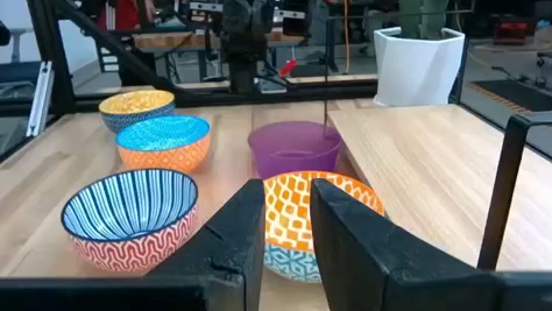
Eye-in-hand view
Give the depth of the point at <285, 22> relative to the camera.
I'd say 0.590 metres.
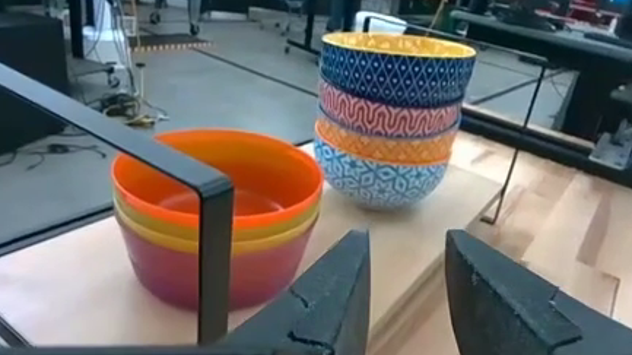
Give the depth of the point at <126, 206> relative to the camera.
I'd say 0.253 metres.
